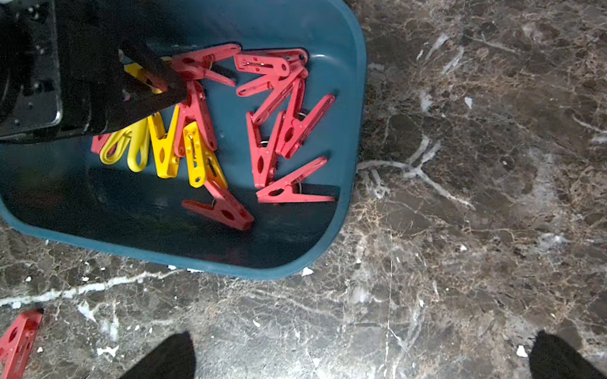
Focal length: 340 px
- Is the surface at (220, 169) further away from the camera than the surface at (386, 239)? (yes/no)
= Yes
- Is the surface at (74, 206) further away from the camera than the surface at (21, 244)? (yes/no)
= No
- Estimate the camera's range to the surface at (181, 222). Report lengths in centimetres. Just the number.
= 28.0
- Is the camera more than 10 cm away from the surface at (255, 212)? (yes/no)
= Yes
